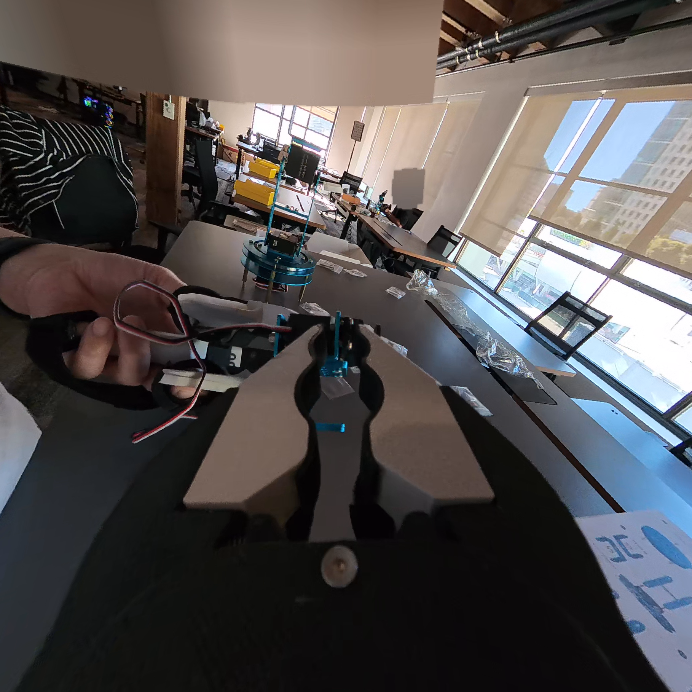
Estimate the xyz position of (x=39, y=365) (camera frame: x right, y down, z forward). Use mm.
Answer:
(-181, 12, 181)

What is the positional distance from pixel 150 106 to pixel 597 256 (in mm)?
4680

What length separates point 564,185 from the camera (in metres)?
3.774

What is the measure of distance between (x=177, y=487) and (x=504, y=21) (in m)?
5.730

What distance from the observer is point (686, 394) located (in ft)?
8.408

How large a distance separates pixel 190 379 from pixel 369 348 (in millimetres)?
138

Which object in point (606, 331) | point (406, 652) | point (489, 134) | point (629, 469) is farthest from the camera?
point (489, 134)

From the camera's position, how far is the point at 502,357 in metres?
0.641

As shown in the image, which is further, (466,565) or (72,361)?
(72,361)

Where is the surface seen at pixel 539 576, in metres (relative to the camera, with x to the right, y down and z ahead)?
(0.033, 0.039, 0.051)

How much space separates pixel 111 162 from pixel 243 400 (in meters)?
2.131

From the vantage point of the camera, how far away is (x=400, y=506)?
6.9 cm

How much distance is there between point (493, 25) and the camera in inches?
164.00

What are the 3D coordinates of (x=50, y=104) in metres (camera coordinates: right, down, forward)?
(-4.647, -3.779, 4.912)

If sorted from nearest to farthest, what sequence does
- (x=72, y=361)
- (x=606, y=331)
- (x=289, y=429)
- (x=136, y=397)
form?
(x=289, y=429) < (x=72, y=361) < (x=136, y=397) < (x=606, y=331)

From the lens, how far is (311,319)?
6.69 inches

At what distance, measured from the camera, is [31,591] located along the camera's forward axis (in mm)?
158

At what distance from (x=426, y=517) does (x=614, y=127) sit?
16.301 feet

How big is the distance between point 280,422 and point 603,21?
4587 millimetres

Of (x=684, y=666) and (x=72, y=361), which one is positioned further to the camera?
(x=684, y=666)

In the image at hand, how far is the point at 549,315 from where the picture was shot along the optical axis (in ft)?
8.651

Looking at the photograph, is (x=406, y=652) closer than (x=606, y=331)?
Yes

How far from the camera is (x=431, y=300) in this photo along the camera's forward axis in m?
0.834
